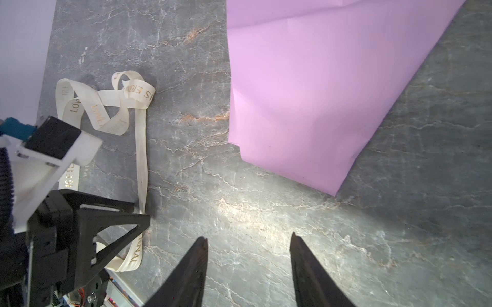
To aim directly at the paper at pixel x=327, y=60, the end effector must shift, in its own camera frame, up.
You point straight at the cream ribbon at pixel x=135, y=96 after moving 0.147 meters left and 0.042 meters up.
Laterally, the paper at pixel x=327, y=60 lies away from the gripper tips by 0.054 meters right.
The fingertips would draw even with the paper at pixel x=327, y=60 after a forward move of 0.065 meters.
